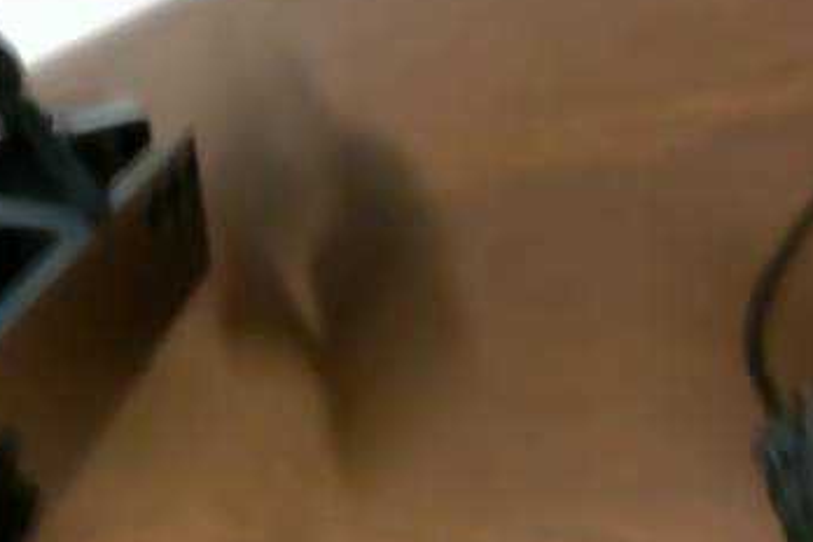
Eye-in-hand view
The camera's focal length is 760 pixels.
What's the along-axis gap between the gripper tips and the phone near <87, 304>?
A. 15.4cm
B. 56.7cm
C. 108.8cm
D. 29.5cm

A

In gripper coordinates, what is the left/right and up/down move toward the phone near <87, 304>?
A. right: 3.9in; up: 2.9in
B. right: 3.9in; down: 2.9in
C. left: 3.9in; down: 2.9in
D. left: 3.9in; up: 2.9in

C

